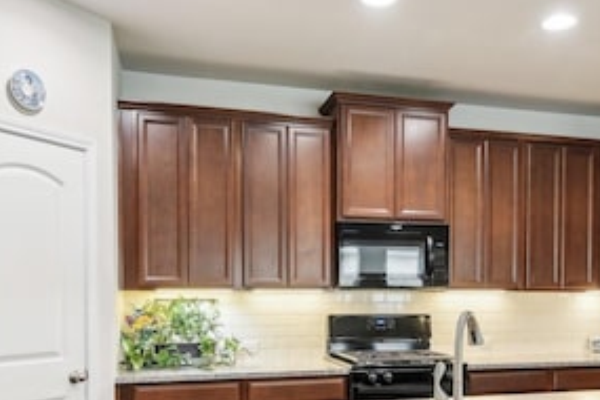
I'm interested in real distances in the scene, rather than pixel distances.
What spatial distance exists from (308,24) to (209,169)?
3.46 feet

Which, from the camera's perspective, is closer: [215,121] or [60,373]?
[60,373]

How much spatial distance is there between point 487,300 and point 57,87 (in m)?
3.03

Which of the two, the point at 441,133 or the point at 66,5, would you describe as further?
the point at 441,133

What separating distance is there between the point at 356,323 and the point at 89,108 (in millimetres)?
2068

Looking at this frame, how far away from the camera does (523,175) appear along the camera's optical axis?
4413 mm

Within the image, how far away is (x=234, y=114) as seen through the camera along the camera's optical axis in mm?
4016

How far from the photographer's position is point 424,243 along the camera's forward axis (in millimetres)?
4097

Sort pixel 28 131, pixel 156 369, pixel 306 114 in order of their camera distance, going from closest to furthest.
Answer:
pixel 28 131
pixel 156 369
pixel 306 114

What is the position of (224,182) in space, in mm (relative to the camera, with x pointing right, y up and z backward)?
(-441, 89, -3956)

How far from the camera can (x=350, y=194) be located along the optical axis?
13.2 ft

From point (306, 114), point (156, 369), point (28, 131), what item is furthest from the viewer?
point (306, 114)

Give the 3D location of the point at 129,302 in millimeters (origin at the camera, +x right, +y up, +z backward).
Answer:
(-1016, -627, -3924)

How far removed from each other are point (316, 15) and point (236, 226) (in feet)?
4.29

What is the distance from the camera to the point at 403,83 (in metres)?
4.28

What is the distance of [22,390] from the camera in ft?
9.36

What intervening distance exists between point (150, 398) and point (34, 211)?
1116 millimetres

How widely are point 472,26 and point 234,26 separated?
1209 mm

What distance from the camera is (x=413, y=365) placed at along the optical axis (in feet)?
11.8

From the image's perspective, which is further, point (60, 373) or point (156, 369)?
point (156, 369)

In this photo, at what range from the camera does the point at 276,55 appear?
3.86m

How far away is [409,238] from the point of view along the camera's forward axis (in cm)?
408

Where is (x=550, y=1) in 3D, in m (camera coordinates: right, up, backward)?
(1.17, 0.91, -3.08)
